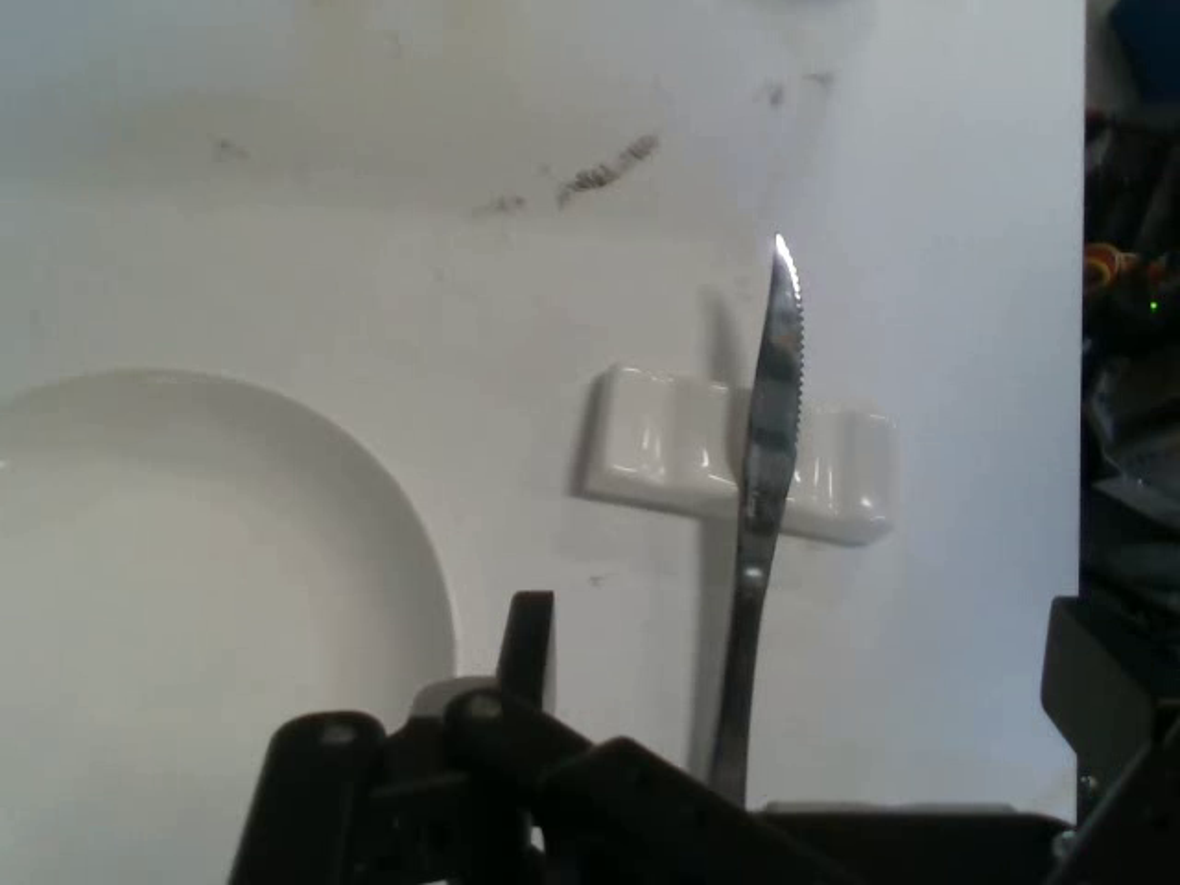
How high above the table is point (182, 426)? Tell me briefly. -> Relative to the table, the height of point (182, 426) is 1.6 centimetres.
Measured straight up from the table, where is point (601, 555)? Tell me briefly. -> Relative to the table, the height of point (601, 555) is 0.0 centimetres.
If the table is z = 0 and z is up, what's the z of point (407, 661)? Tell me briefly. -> Measured up from the table, point (407, 661) is at 1.6 centimetres.
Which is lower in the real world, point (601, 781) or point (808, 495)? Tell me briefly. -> Of point (601, 781) and point (808, 495), point (808, 495) is lower.
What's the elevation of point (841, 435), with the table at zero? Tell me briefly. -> Relative to the table, the height of point (841, 435) is 1.6 centimetres.
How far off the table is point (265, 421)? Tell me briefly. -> Measured up from the table, point (265, 421) is at 2.1 centimetres.
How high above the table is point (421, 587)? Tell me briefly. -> Relative to the table, the height of point (421, 587) is 2.1 centimetres.
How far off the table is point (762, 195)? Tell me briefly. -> Measured up from the table, point (762, 195) is at 0.0 centimetres.
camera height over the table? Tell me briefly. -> The lens's height over the table is 36.1 centimetres.
